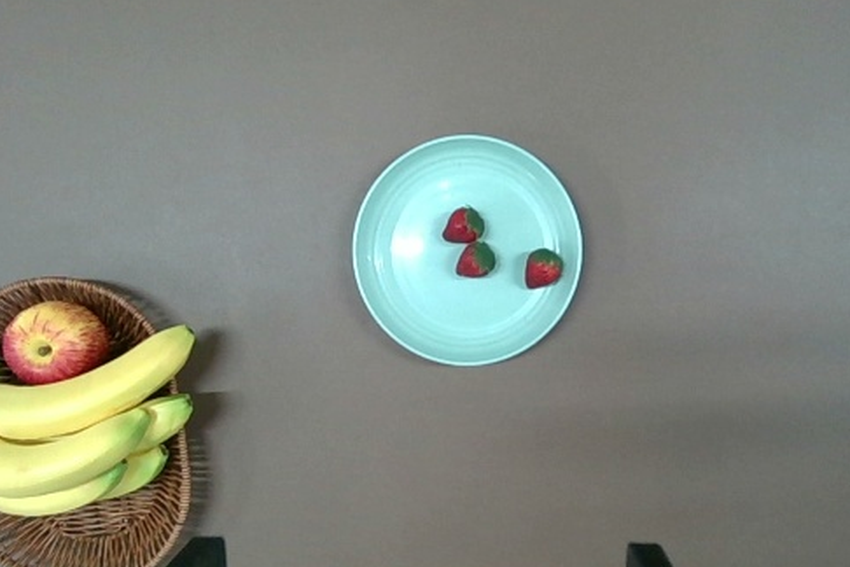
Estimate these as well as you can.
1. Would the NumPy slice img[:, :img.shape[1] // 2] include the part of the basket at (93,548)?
yes
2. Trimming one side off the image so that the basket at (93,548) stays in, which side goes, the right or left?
right
